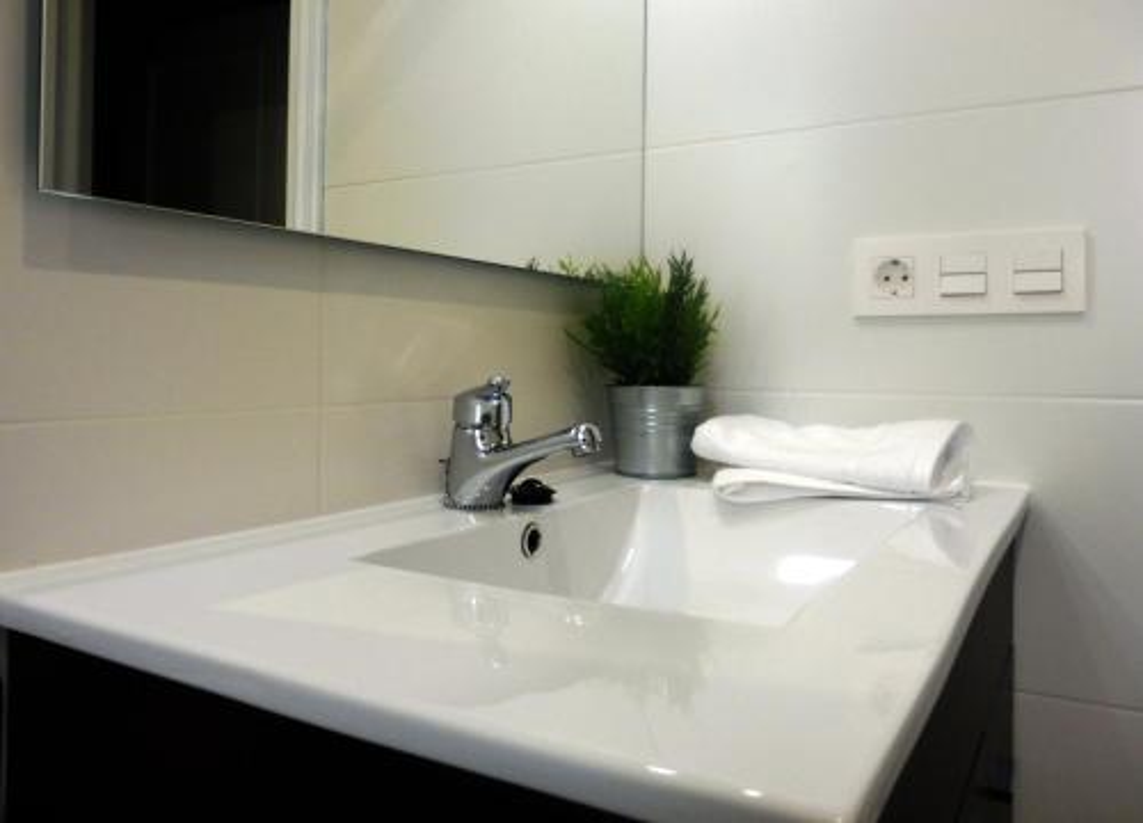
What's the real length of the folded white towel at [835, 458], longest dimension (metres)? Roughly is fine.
0.23 metres
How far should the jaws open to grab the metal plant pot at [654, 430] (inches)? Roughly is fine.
4 inches
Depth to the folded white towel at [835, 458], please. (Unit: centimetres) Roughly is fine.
102 centimetres
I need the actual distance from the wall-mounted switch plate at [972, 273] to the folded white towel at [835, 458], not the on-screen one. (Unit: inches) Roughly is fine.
9 inches
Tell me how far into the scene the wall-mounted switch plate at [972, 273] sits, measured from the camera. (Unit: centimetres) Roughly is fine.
109 centimetres
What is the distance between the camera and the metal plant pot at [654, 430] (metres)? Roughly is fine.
1.16 metres
